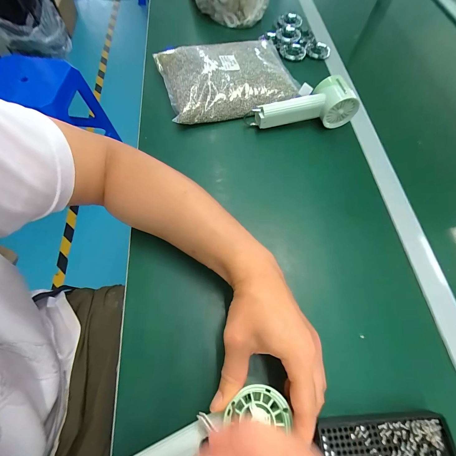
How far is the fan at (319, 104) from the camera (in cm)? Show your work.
Endpoints: (248, 125), (347, 84)
True span ≈ 18.5 cm
Span in pixels = sqrt((347 - 248)^2 + (125 - 84)^2) = 107 px
Focal length ≈ 240 px
Depth = focal length * true span / span in pixels = 240 * 18.5 / 107 = 41.5 cm
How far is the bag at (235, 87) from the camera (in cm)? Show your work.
Endpoints: (168, 96), (298, 82)
True span ≈ 24.5 cm
Span in pixels = sqrt((298 - 168)^2 + (96 - 82)^2) = 131 px
Depth = focal length * true span / span in pixels = 240 * 24.5 / 131 = 44.9 cm
